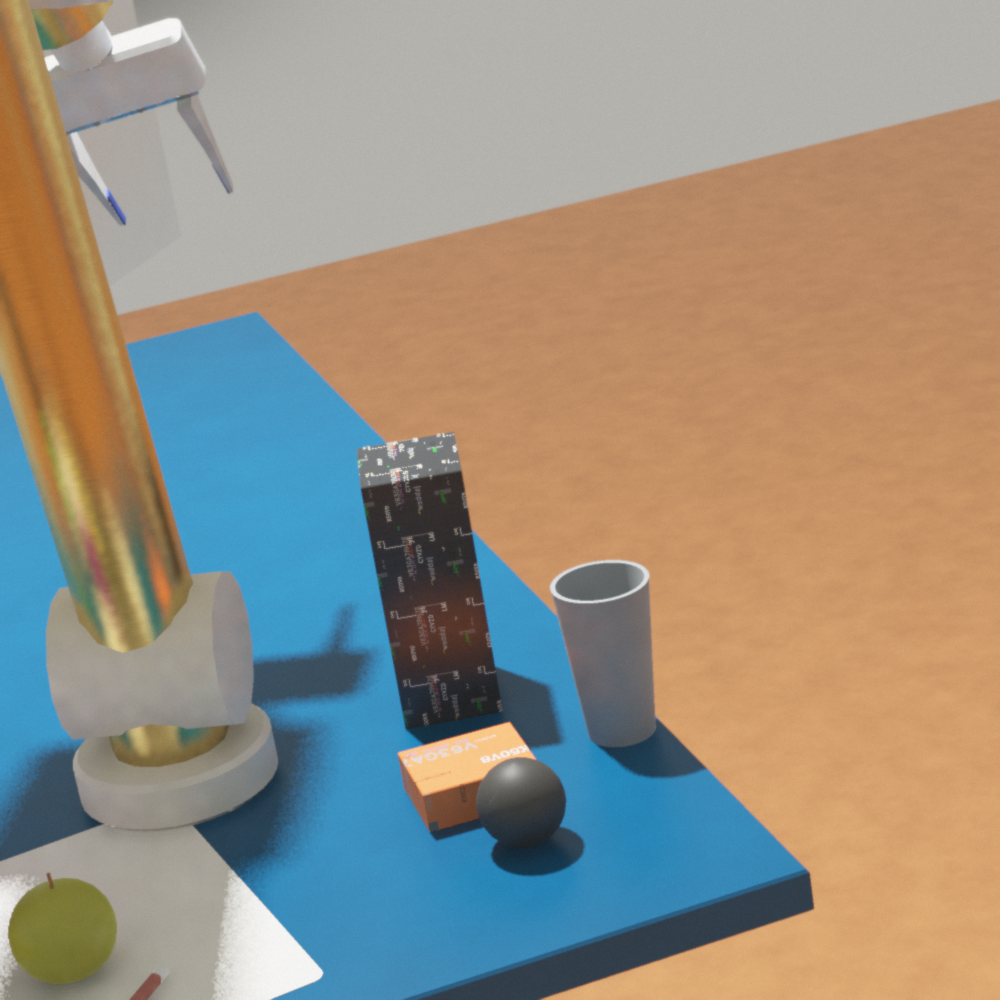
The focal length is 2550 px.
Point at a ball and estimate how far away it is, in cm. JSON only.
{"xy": [521, 802], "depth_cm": 157.6}
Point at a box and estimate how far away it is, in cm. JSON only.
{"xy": [429, 579], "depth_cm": 174.5}
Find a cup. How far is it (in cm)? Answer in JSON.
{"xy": [609, 648], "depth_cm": 167.8}
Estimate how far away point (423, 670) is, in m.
1.770
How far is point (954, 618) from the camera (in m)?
3.936
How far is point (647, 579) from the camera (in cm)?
168.4
